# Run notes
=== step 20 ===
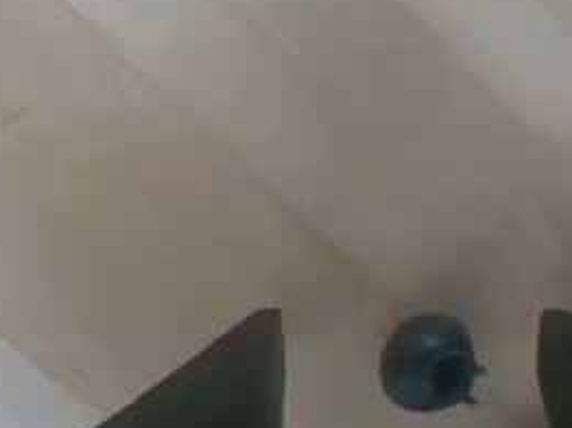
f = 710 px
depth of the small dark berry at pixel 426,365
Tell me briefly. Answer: The small dark berry at pixel 426,365 appears at a camera distance of 104 millimetres.
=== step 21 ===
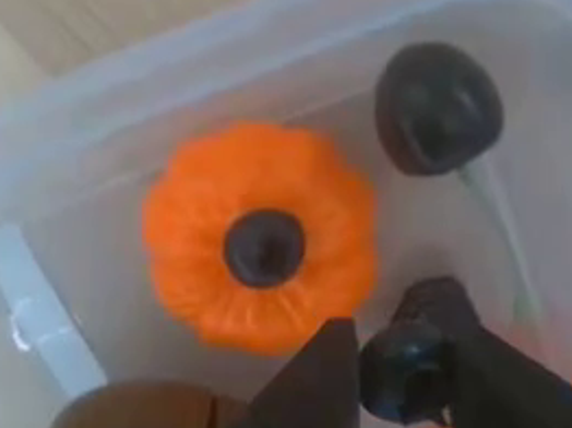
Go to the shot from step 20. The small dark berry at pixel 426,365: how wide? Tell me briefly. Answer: The small dark berry at pixel 426,365 has a width of 14 millimetres.
